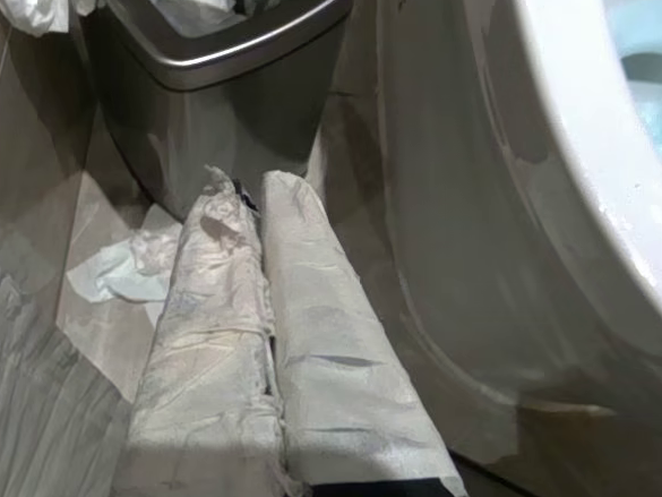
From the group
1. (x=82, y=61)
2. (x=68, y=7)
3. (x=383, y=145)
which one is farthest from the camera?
(x=383, y=145)

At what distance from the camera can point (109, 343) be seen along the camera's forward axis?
719mm

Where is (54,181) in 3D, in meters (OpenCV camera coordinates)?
(-0.267, -0.065, 0.683)

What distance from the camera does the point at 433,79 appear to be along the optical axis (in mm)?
740

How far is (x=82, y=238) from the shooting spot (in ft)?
2.486

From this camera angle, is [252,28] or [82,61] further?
[82,61]

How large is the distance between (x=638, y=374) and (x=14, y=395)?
302 millimetres

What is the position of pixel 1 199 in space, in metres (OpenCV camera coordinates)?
(-0.254, -0.038, 0.537)

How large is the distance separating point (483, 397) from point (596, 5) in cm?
46.5

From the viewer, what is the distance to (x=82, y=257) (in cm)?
74.9

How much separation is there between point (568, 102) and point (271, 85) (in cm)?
26.0

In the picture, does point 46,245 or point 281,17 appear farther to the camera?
point 46,245

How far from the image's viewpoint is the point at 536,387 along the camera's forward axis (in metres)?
0.730

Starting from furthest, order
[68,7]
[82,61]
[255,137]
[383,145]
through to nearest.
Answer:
[383,145], [82,61], [255,137], [68,7]

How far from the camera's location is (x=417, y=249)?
2.572 ft

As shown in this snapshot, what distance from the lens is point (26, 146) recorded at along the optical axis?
0.584m

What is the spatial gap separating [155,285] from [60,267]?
0.327 ft

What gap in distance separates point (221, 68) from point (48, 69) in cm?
20.8

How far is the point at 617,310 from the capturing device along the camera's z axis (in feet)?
1.237

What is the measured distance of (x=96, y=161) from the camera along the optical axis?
31.47 inches

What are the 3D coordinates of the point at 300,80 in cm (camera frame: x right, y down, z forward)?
(-2.7, -13.6, 60.6)

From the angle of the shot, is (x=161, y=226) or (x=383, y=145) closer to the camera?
(x=161, y=226)

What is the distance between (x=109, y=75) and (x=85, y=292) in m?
0.249
